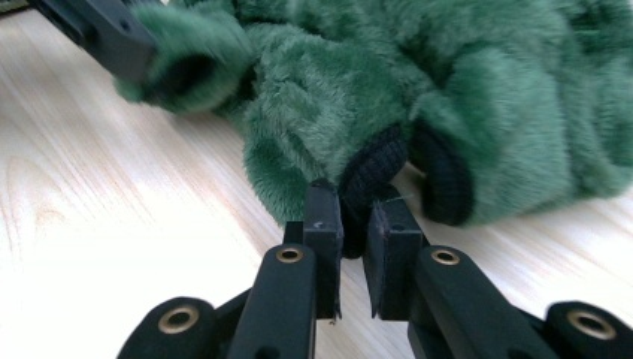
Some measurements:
- far object the spot at (41, 187) vs the spot at (387, 205): The spot at (41, 187)
- dist the spot at (41, 187) to the spot at (460, 210): 18.6 centimetres
- straight-line distance the spot at (585, 211) to the spot at (275, 238): 13.7 centimetres
- Euclidean distance the spot at (247, 259) to the spot at (118, 102): 12.8 centimetres
- camera range to the spot at (118, 102): 18.8 centimetres
